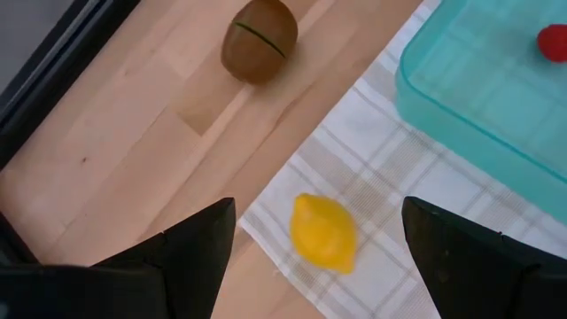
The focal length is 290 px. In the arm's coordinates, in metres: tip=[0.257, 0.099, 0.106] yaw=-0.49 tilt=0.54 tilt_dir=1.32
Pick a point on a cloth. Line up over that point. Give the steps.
Cloth: pixel (381, 177)
Going straight down, the gripper lands at: (319, 213)
Gap right in the image ≈ 0.044 m
Gap up in the image ≈ 0.026 m
Image right, in the arm's axes = (cos(yaw), sin(yaw)) = (cos(-0.49), sin(-0.49)) = (0.882, -0.471)
Image up, in the arm's axes = (-sin(yaw), cos(yaw)) = (0.471, 0.882)
Move = gap right × image right + gap up × image up = 0.044 × (0.882, -0.471) + 0.026 × (0.471, 0.882) = (0.051, 0.002) m
Goal = tip + move = (0.257, 0.099) + (0.051, 0.002) = (0.308, 0.101) m
Distance to move = √(0.051² + 0.002²) = 0.051 m
Already lined up (within 0.02 m)? 0.051 ≥ 0.02, so no
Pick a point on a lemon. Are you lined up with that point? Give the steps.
Lemon: pixel (323, 232)
Going straight down, the gripper lands at: (319, 213)
Gap right in the image ≈ 0.002 m
Gap up in the image ≈ -0.012 m
Image right, in the arm's axes = (cos(yaw), sin(yaw)) = (cos(-0.49), sin(-0.49)) = (0.882, -0.471)
Image up, in the arm's axes = (-sin(yaw), cos(yaw)) = (0.471, 0.882)
Move = gap right × image right + gap up × image up = 0.002 × (0.882, -0.471) + (-0.012) × (0.471, 0.882) = (-0.004, -0.012) m
Goal = tip + move = (0.257, 0.099) + (-0.004, -0.012) = (0.253, 0.087) m
Distance to move = √((-0.004)² + (-0.012)²) = 0.013 m
Lined up (within 0.02 m)? 0.013 < 0.02, so yes
